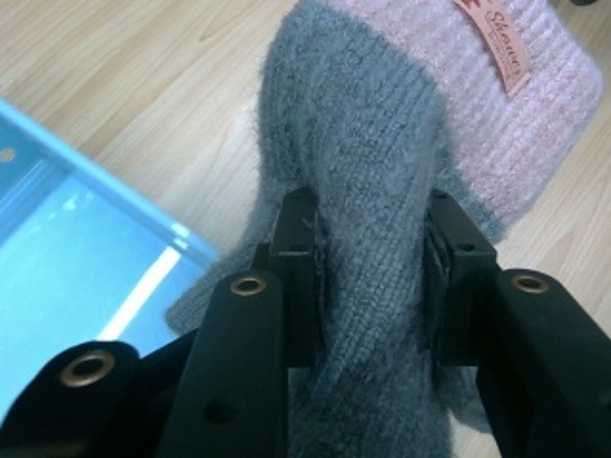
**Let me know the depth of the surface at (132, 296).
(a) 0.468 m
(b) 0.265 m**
b

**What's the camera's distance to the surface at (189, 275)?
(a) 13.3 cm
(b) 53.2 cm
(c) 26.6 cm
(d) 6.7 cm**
c

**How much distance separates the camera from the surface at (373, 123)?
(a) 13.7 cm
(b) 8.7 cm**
b

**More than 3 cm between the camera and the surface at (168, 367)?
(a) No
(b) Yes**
b

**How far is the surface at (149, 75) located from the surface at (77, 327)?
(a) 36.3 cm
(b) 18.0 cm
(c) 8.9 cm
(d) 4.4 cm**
b

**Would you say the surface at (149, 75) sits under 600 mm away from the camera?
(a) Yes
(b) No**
a

